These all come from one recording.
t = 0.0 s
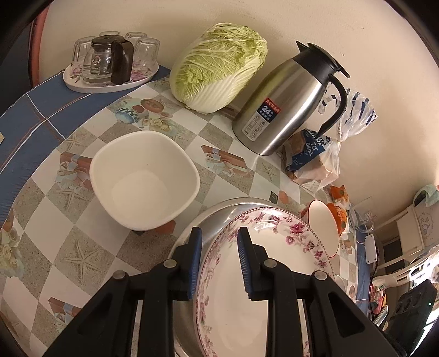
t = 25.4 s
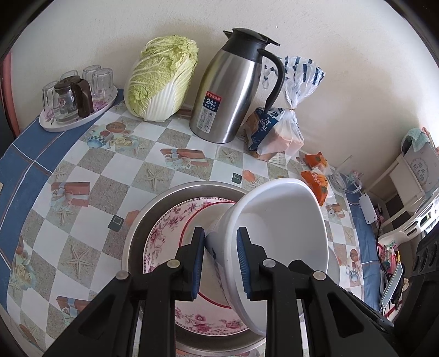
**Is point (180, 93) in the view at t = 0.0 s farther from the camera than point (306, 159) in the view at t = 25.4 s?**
No

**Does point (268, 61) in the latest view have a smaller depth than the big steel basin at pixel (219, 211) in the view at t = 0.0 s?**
No

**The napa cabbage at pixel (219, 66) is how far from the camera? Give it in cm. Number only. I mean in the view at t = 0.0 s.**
22.7

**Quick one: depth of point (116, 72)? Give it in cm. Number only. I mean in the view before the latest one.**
23.8

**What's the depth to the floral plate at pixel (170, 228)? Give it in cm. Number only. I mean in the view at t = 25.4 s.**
20.4

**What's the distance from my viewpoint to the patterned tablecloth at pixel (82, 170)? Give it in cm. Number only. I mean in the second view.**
23.8

